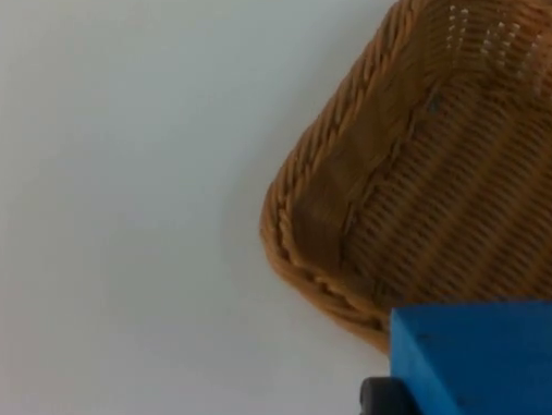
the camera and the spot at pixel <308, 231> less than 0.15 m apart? No.
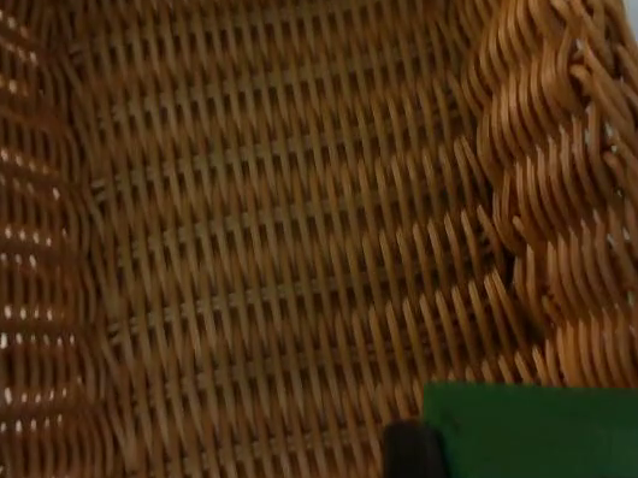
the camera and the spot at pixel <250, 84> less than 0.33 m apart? Yes.
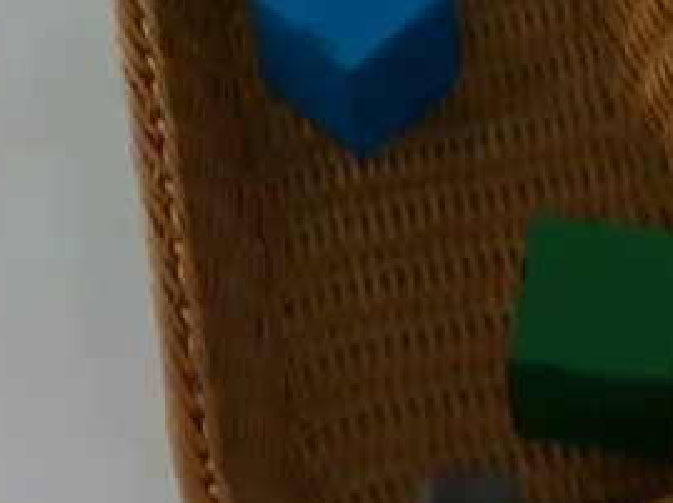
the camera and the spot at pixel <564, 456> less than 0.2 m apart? No.
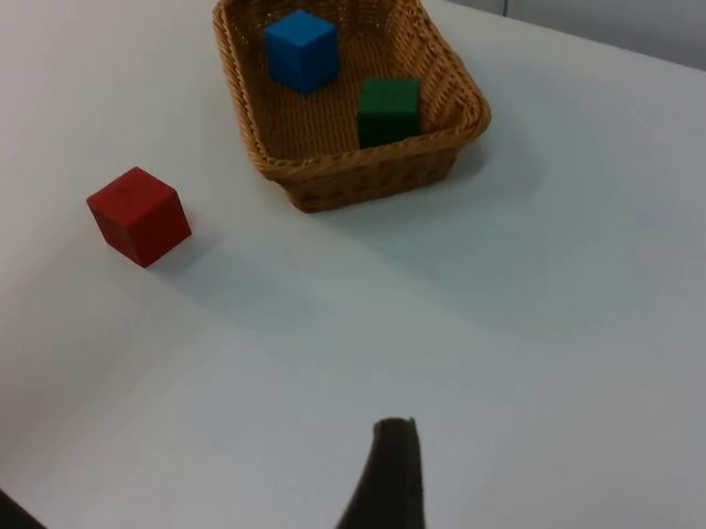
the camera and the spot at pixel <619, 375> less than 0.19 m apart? No.
